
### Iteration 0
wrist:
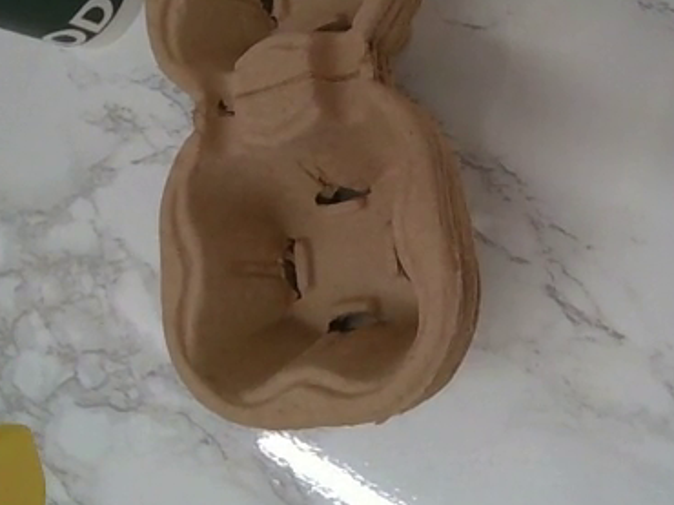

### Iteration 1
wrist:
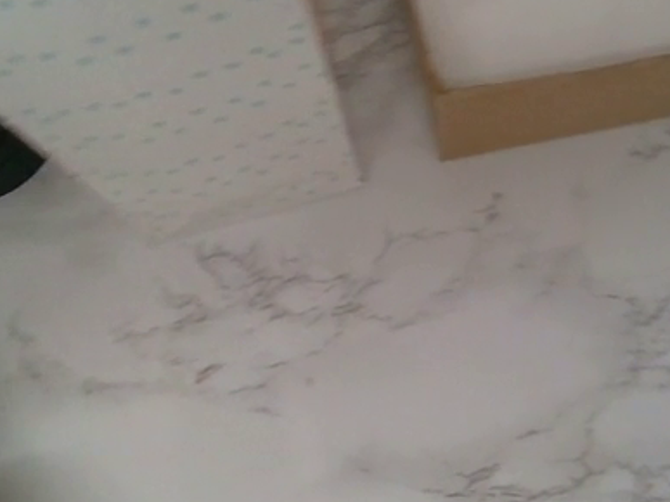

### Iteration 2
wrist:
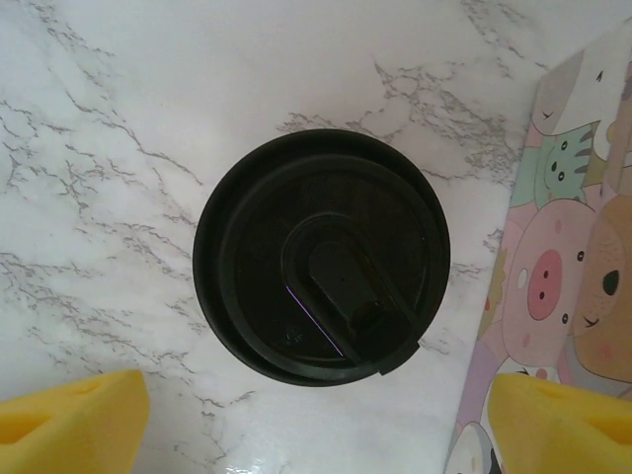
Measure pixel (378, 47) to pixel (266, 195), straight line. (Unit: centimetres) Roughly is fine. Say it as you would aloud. twelve centimetres
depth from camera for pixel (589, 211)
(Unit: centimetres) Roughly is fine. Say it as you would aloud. fourteen centimetres
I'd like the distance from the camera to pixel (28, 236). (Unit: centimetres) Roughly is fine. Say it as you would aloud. twenty centimetres
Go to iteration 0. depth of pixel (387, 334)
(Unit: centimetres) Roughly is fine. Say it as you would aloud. twenty-four centimetres
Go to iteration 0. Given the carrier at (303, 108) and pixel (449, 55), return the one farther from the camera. pixel (449, 55)
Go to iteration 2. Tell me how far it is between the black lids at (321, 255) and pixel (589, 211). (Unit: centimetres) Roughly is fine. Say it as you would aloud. ten centimetres
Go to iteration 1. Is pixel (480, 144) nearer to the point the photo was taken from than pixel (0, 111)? no
